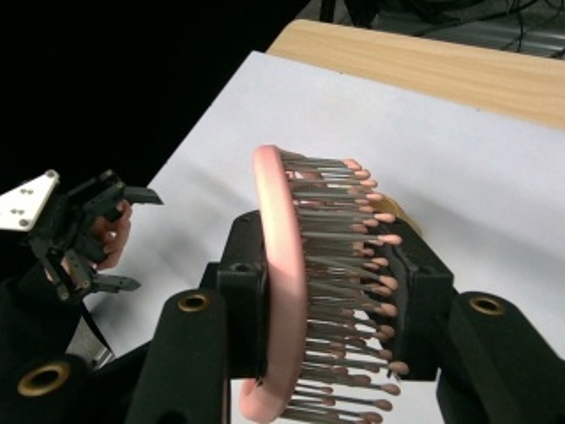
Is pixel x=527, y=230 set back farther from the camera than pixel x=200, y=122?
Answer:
nope
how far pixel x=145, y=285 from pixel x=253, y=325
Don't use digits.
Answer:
fifty centimetres
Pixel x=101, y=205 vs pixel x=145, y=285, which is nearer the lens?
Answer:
pixel x=101, y=205
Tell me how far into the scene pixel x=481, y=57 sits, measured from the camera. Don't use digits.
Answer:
forty-seven centimetres
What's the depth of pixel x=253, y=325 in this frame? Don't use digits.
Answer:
eight centimetres
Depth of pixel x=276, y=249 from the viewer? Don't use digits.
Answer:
eight centimetres
